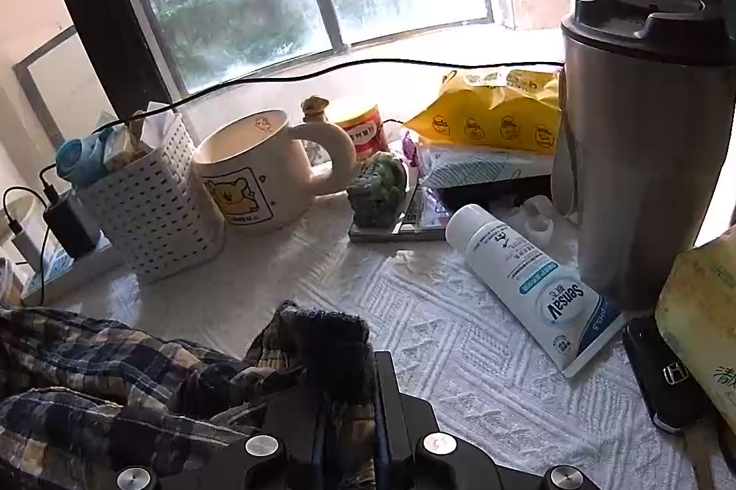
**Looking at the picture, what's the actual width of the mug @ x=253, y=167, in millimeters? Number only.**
122

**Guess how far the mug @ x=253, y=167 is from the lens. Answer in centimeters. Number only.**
32.0

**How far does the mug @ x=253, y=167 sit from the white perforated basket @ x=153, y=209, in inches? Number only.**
3.7

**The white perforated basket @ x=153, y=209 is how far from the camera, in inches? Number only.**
12.4

